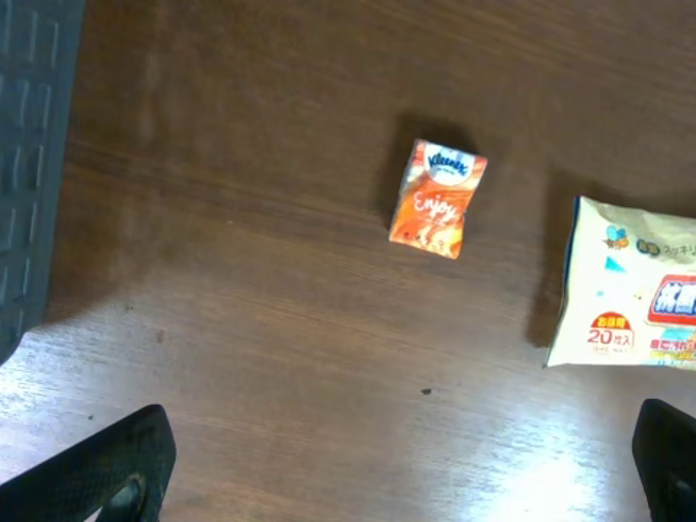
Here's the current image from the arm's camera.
**Question:** What lateral offset do the fingertips have to make up to be aligned with the packet at (693, 292)?
A: right: 213 millimeters B: left: 213 millimeters
**Answer:** A

**Question:** How far forward along the gripper's pointing direction does the packet at (693, 292) sit relative to the gripper's fingertips?
A: 831 millimeters B: 233 millimeters C: 440 millimeters D: 124 millimeters
**Answer:** B

